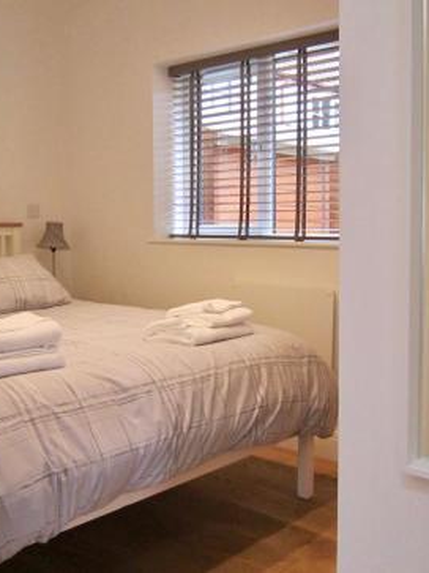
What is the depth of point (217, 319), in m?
2.479
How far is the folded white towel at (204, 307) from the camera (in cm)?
254.1
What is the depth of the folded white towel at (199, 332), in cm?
242.6
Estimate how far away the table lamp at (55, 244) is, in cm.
398.8
